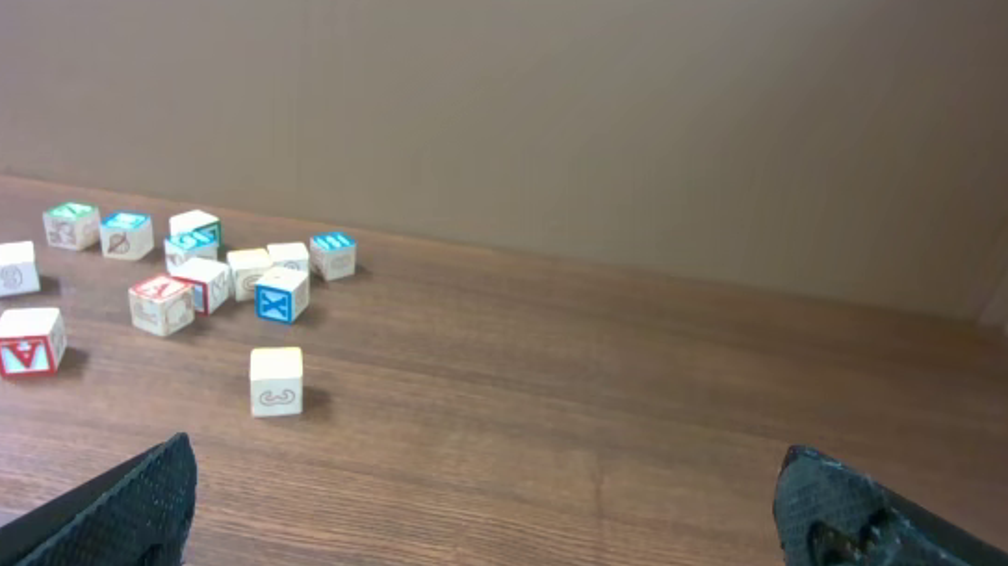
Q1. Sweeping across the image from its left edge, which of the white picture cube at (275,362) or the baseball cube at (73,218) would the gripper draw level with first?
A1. the baseball cube

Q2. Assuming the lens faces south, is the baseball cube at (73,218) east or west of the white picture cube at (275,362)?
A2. east

